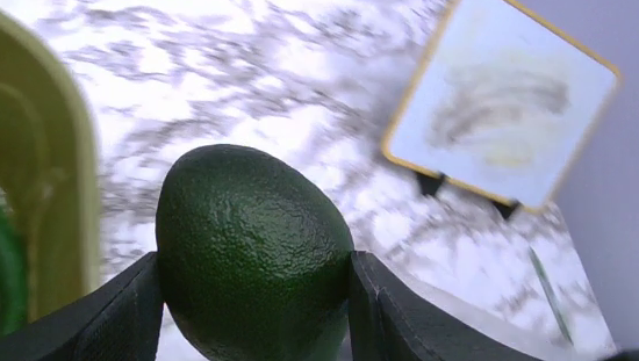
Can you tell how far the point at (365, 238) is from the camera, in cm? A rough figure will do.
55 cm
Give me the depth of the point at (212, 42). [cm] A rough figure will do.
52 cm
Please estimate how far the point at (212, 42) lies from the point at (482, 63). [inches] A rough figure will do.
12 in
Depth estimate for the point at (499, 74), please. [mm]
604 mm
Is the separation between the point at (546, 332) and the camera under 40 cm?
no
